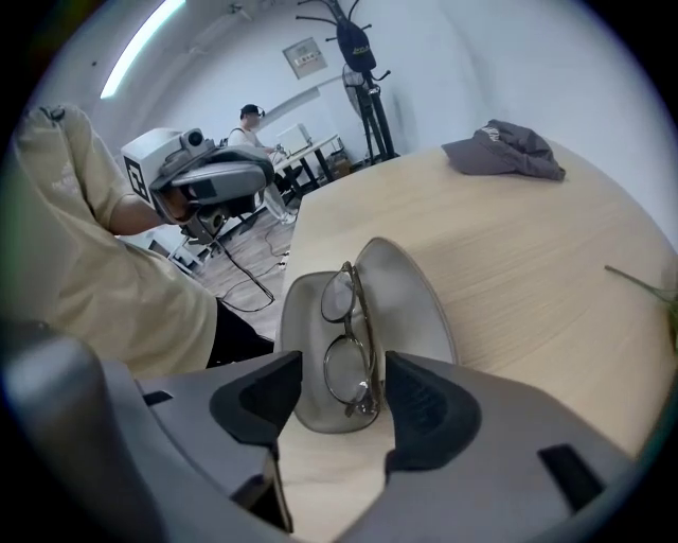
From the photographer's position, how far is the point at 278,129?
227.9 cm

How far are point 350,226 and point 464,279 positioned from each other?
0.706 feet

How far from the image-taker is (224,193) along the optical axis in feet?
0.39

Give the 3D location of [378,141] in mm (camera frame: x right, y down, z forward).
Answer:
(261, -869, 898)

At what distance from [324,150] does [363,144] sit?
2.447 feet

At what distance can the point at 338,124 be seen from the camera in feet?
7.58

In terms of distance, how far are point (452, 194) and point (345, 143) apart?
3208 millimetres

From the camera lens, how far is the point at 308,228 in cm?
36.8

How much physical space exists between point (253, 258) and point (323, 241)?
215.0cm

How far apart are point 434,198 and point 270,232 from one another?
2488mm

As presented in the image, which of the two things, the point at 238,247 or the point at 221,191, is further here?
the point at 238,247

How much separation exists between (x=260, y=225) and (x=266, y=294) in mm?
1787

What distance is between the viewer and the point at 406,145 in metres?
1.85

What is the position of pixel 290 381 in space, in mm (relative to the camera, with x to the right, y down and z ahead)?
(-26, 59, 75)

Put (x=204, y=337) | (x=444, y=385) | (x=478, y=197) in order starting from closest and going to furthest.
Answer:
(x=444, y=385) < (x=478, y=197) < (x=204, y=337)

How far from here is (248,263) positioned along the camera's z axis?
2.09 metres

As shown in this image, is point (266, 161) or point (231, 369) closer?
point (231, 369)

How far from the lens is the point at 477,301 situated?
0.469 feet

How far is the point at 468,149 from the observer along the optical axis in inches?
9.54

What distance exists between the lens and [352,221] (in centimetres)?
31.5

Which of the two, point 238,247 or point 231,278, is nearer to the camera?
point 231,278

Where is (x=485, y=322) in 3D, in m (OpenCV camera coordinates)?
(0.149, 0.053, 0.128)

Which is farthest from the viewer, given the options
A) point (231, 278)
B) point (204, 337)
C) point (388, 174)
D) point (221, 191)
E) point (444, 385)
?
point (231, 278)
